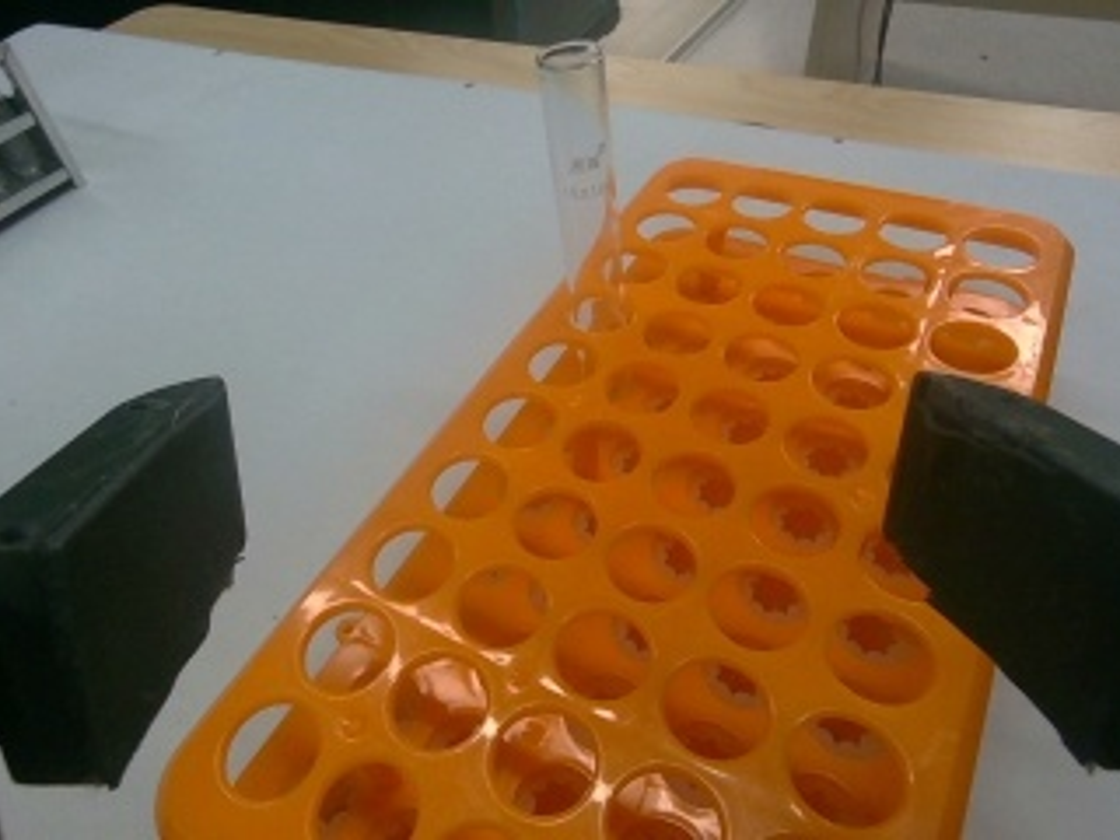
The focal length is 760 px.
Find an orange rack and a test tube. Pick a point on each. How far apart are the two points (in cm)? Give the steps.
Orange rack: pixel (617, 642), depth ≈ 14.7 cm
Test tube: pixel (568, 61), depth ≈ 16.6 cm
Gap in the image plane ≈ 12.2 cm
Depth gap = 16.6 − 14.7 = 1.9 cm
Distance = √(gap in the image plane² + depth gap²) = √(12.2² + 1.9²) = 12.3 cm
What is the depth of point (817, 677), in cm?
13.5
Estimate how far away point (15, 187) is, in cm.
37.6
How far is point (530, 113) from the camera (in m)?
0.398
